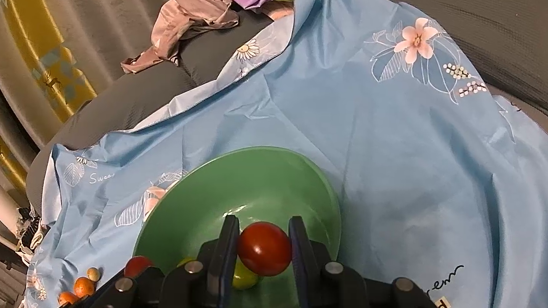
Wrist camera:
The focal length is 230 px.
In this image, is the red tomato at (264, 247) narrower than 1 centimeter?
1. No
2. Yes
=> 1
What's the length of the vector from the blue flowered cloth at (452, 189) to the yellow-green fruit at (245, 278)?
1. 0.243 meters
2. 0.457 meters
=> 1
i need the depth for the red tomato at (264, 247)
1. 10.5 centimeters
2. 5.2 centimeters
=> 1
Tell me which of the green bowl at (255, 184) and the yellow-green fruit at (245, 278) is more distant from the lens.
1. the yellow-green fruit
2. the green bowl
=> 2
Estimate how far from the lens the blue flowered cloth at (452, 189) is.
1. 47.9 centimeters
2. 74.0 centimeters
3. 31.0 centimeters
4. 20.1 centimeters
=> 4
